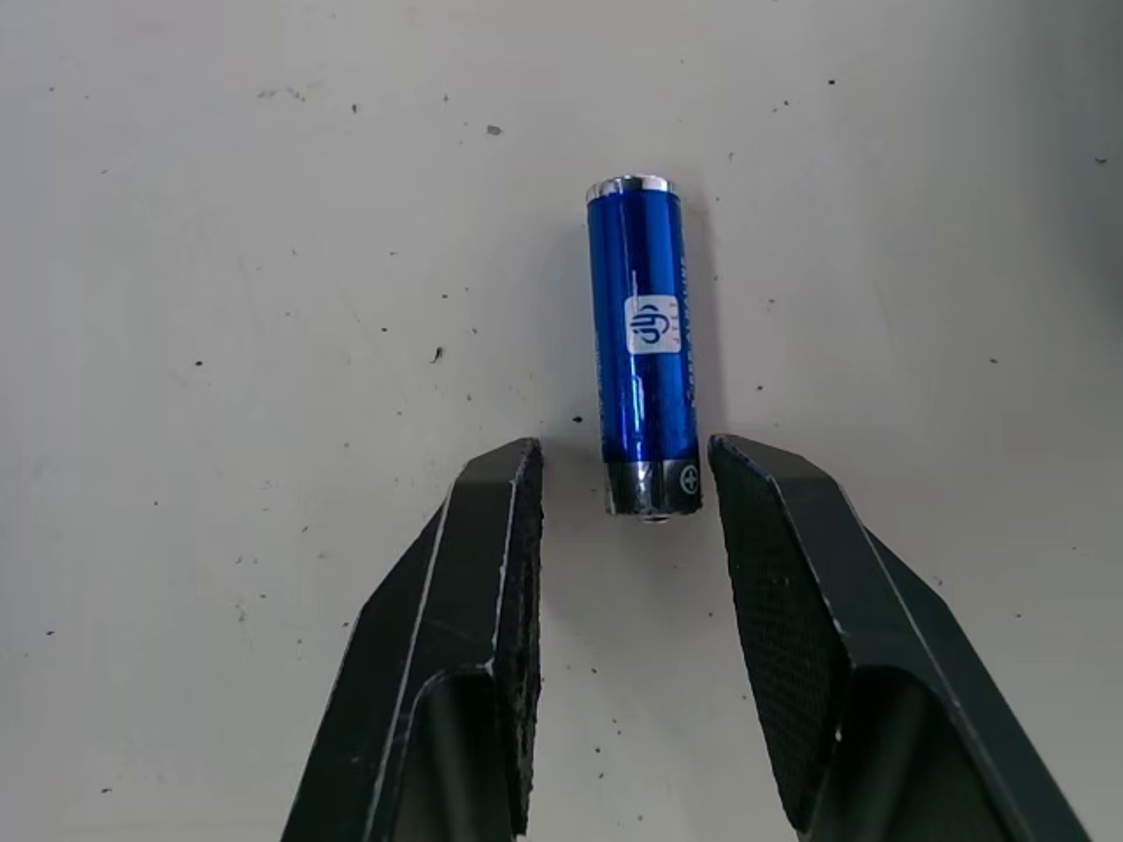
Measured across, the battery comes to 1.3 cm.
The object referred to as the battery is roughly 4.9 cm long.
